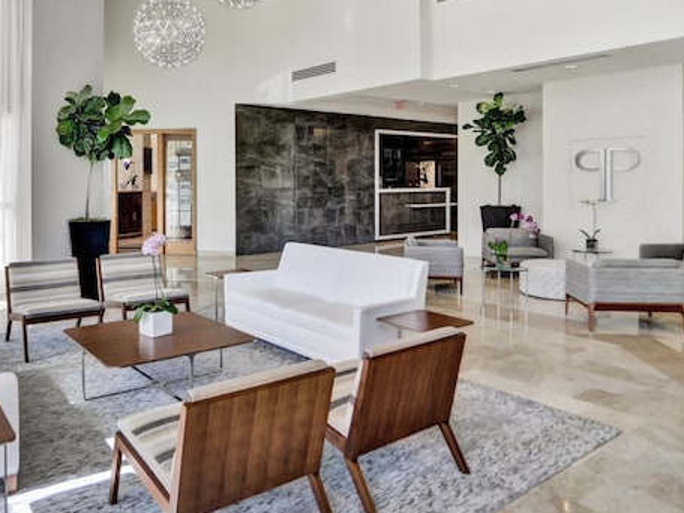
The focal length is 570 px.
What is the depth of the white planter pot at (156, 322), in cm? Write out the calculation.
Edge pixels: (138, 325), (173, 324)
Real size ≈ 24.9 cm
Size in pixels = √((173 - 138)² + (325 - 324)²) = 35 px
Distance = focal length · real size / size in pixels = 570 · 24.9 / 35 = 405.5 cm
